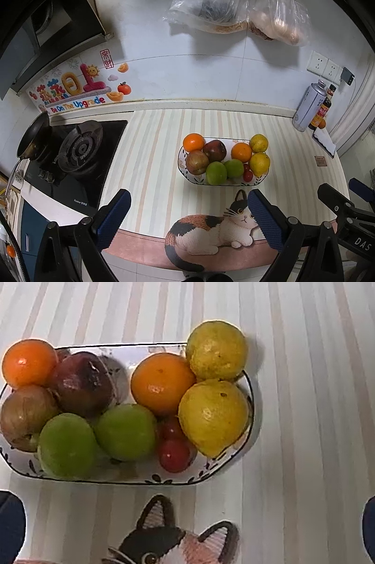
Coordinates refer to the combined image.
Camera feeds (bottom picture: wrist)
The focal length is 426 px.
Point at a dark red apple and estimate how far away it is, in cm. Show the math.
Location: (84, 382)
Edges: (54, 374), (115, 394)
Apparent span = √((115 - 54)² + (394 - 374)²) = 64 px
Actual span ≈ 6.4 cm
Distance = focal length × actual span / apparent span = 426 × 6.4 / 64 = 42.6 cm
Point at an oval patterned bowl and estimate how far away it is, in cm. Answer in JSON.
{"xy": [230, 451], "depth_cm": 38.4}
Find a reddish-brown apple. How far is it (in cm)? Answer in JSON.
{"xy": [28, 416], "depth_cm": 37.4}
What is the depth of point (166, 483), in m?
0.37
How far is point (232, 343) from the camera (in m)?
0.39
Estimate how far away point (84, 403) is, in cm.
40.0
